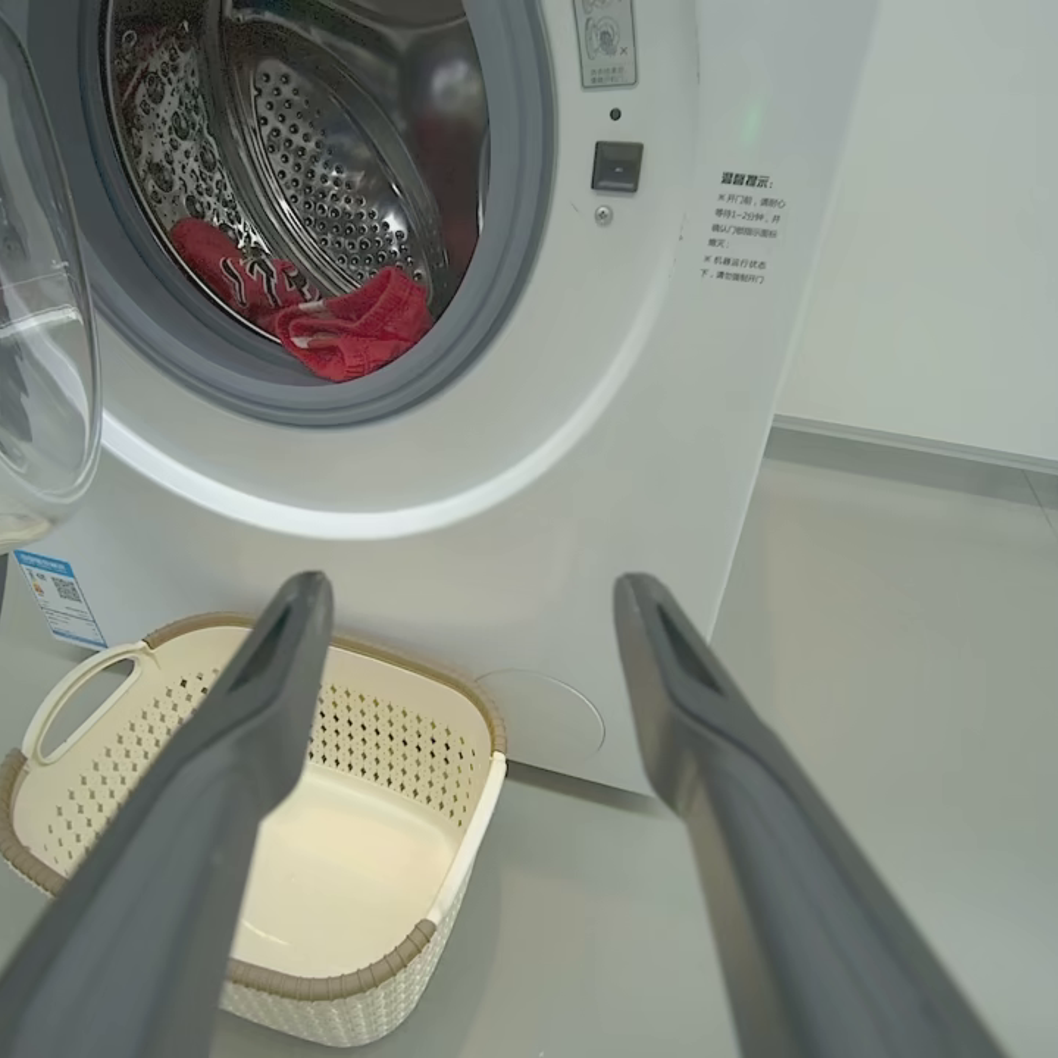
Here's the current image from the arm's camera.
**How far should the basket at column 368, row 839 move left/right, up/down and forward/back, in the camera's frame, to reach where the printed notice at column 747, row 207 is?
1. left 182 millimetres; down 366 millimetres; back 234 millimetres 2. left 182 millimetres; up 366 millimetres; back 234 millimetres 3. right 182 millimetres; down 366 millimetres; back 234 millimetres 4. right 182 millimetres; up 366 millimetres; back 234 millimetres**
4. right 182 millimetres; up 366 millimetres; back 234 millimetres

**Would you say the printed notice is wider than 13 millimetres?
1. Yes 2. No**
1. Yes

